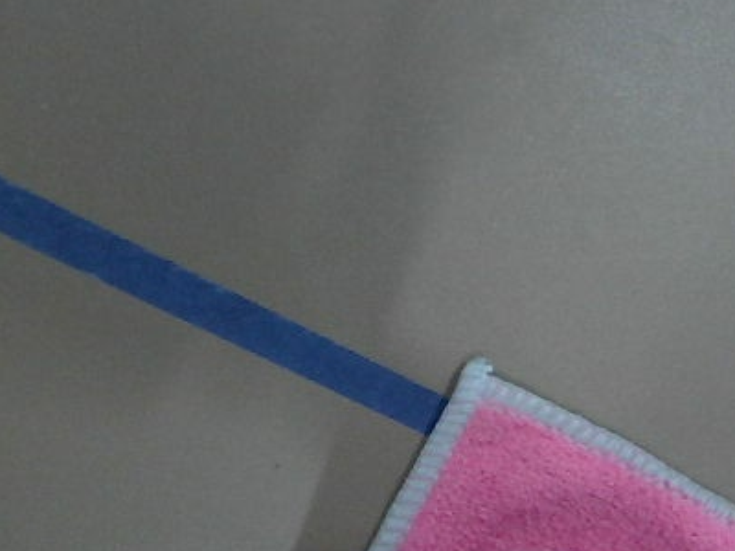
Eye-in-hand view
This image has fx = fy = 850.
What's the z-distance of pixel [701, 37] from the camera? 22.2 cm
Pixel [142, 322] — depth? 19.5 cm
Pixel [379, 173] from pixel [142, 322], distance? 6.4 cm
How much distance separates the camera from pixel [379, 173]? 20.5 cm
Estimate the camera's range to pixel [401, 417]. 21.0 cm
